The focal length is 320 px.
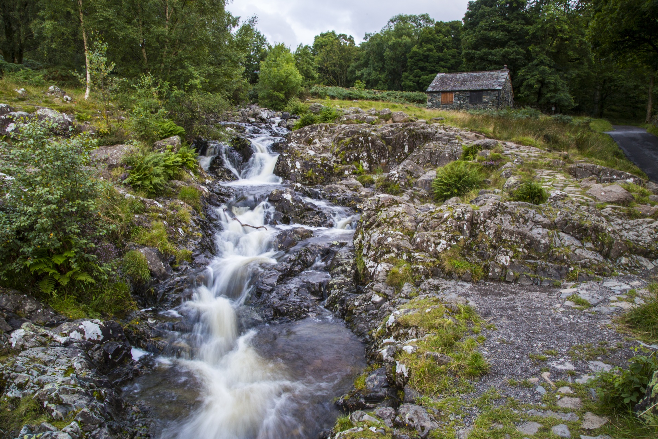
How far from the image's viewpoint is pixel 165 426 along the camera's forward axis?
5.23 metres

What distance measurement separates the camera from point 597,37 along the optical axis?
49.1 ft

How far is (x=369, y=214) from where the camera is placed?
10.6m

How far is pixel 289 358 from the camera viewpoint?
22.3 ft

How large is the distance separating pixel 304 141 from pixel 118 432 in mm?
16974

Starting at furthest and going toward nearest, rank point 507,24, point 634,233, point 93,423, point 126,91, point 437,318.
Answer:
point 507,24 → point 126,91 → point 634,233 → point 437,318 → point 93,423

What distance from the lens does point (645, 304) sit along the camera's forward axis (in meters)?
5.21

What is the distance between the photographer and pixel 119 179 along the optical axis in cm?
992

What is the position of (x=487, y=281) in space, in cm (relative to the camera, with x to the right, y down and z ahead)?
(370, 146, 756)

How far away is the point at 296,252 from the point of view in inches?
407

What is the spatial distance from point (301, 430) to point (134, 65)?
20309mm

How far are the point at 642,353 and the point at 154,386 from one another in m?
7.69

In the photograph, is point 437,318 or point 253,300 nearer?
point 437,318

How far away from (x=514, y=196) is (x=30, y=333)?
1150 centimetres

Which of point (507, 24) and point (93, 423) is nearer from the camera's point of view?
point (93, 423)

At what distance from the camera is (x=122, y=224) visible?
8.74m

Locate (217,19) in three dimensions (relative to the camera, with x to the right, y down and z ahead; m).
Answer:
(-7.03, -12.59, 20.31)

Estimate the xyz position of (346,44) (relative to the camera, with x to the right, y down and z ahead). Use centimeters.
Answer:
(419, -4079, 7519)

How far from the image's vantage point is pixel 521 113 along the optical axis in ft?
84.0

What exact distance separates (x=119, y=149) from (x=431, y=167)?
13.2 metres

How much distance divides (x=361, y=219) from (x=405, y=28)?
62413mm

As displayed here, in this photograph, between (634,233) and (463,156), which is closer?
(634,233)

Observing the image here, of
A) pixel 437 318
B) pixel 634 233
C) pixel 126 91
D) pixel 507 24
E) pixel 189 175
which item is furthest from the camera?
pixel 507 24
